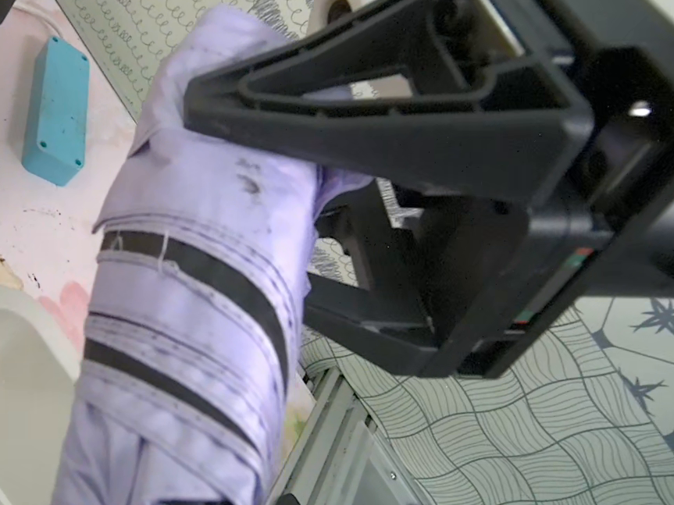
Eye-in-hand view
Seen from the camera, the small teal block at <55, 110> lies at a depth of 44.4 centimetres.
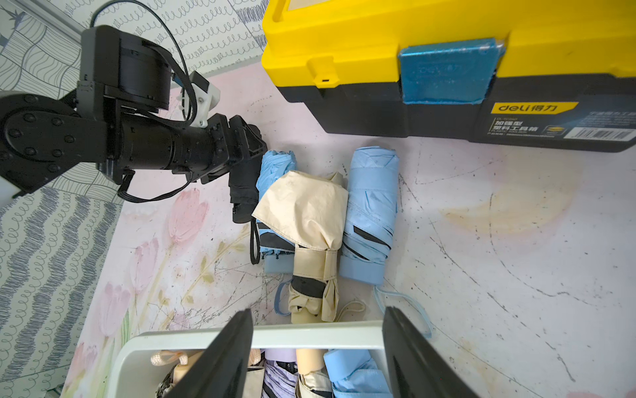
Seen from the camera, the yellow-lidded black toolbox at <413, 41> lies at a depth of 16.8 centimetres.
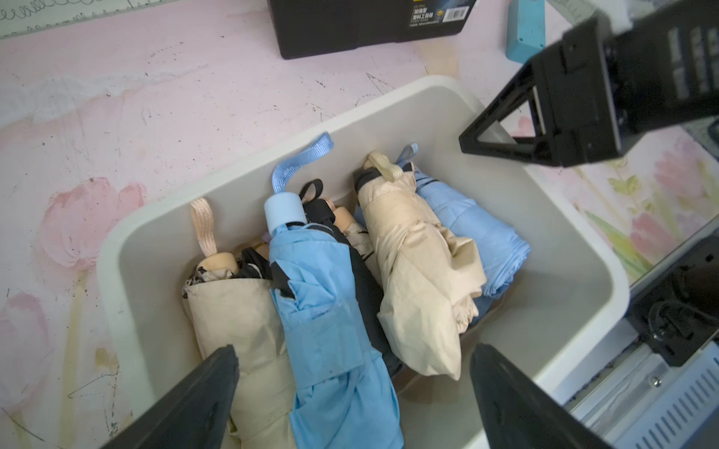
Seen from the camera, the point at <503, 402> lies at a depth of 8.0 centimetres.
